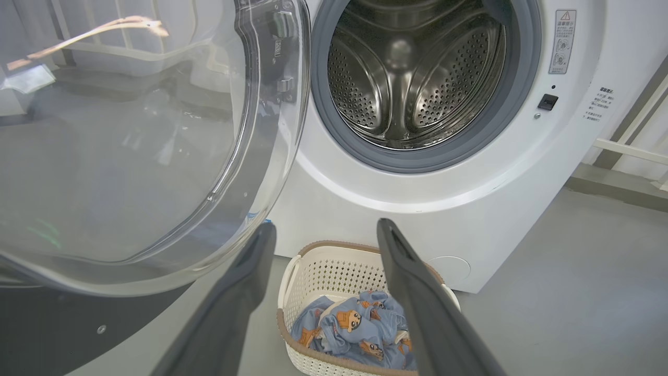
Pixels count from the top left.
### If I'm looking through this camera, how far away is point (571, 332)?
Roughly 53.5cm.

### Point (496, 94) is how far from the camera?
Roughly 37.7cm.

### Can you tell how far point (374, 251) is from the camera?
Roughly 50.2cm.

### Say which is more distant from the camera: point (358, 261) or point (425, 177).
Point (358, 261).

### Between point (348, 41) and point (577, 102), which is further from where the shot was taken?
Point (348, 41).

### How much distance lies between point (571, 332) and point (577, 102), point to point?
Roughly 51.8cm.

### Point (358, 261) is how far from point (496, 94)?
Roughly 37.4cm.

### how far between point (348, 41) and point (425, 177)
Roughly 33.3cm.

